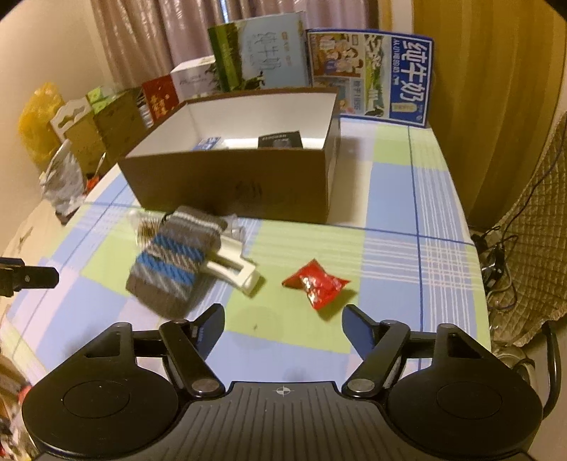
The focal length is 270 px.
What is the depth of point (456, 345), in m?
0.072
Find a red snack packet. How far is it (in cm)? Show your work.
Position in the image: (321, 287)
Edge pixels: (298, 270), (335, 297)
Span in pixels = √((335 - 298)² + (297 - 270)²) = 46 px
Actual span ≈ 5.0 cm
Distance = focal length · actual span / span in pixels = 270 · 5.0 / 46 = 29.3 cm
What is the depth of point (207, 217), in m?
0.334
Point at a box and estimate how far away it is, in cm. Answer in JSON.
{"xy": [262, 51], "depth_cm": 46.0}
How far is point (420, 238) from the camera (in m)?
0.327
